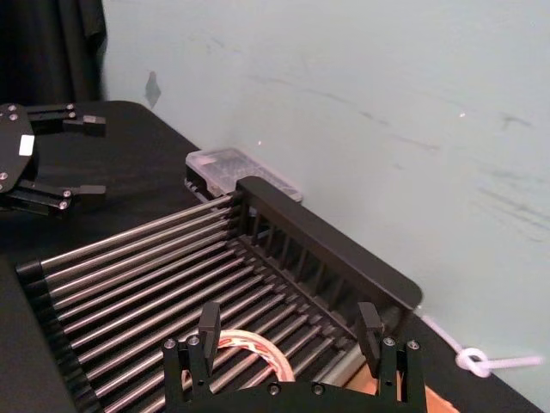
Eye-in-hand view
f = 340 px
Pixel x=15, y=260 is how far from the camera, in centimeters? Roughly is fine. 34 centimeters
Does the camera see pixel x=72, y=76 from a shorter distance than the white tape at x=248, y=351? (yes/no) no
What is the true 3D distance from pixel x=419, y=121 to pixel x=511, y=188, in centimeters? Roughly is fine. 9 centimeters
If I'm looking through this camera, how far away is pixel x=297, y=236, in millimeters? 319 millimeters
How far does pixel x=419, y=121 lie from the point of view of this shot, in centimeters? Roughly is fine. 31 centimeters
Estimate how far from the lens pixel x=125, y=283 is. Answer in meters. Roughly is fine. 0.32 meters
